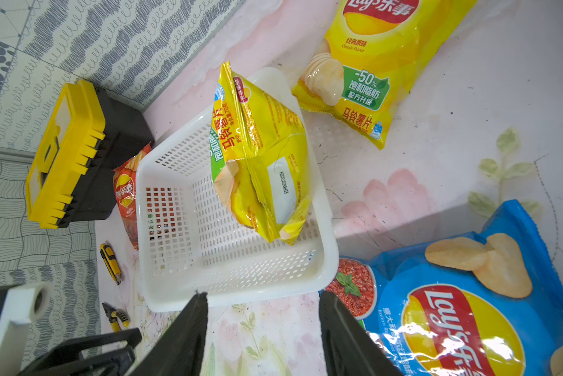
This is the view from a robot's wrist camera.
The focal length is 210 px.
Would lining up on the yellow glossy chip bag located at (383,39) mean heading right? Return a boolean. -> true
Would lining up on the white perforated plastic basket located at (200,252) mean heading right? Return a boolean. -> false
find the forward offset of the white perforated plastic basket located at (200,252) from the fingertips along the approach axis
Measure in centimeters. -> 27.5cm
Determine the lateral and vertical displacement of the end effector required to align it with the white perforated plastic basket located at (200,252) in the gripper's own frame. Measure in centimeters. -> left: 13.2cm; down: 23.3cm
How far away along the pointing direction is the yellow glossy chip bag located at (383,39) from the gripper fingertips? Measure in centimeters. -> 22.5cm
